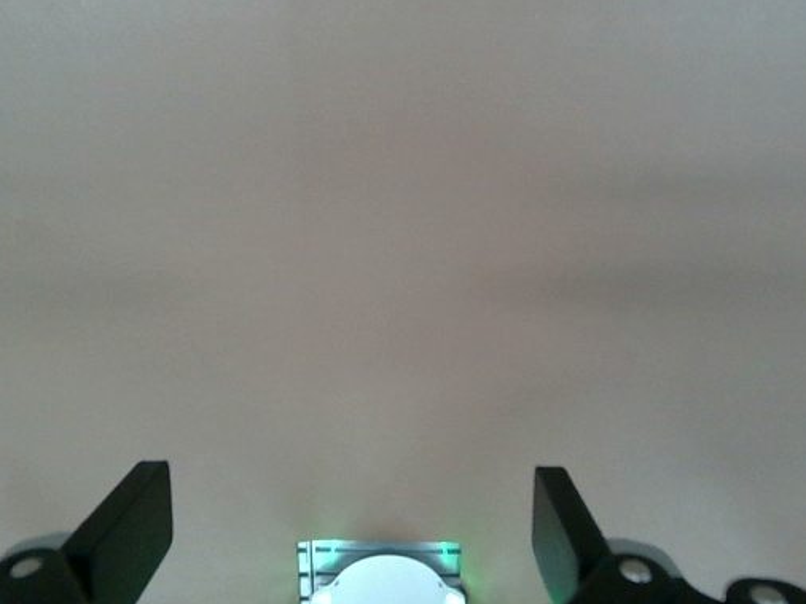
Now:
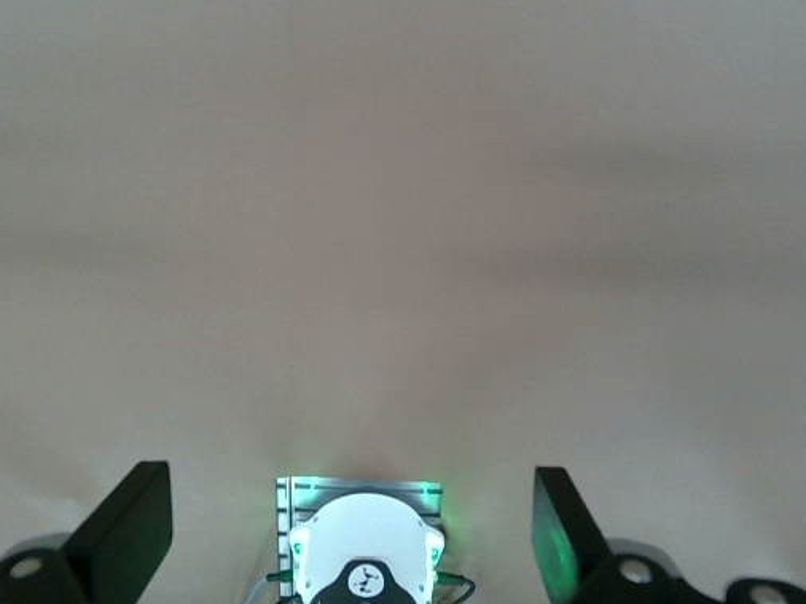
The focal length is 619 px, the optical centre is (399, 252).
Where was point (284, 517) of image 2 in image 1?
[306, 581]
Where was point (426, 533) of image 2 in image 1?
[446, 594]
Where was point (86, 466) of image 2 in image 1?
hidden
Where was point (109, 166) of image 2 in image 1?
[135, 247]
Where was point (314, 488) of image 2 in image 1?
[335, 551]
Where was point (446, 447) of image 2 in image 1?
[463, 505]
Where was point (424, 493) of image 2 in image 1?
[443, 553]
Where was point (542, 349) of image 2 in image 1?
[551, 406]
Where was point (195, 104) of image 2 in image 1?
[214, 188]
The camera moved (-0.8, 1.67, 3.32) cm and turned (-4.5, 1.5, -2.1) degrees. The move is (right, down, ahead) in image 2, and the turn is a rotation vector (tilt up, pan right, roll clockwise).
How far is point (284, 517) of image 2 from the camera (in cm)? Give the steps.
In image 1: (306, 581)
Lens distortion: small
With the camera's turn undone = (306, 581) rotated by (4.5, -1.5, 2.1) degrees = (282, 519)
Shift in x = 282 - 284 = -2 px, too small to triangulate
Depth ≈ 74.6 cm
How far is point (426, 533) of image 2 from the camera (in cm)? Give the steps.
In image 1: (446, 594)
Lens distortion: small
With the camera's turn undone = (446, 594) rotated by (4.5, -1.5, 2.1) degrees = (417, 534)
Shift in x = 417 - 426 = -9 px, too small to triangulate
Depth ≈ 72.7 cm
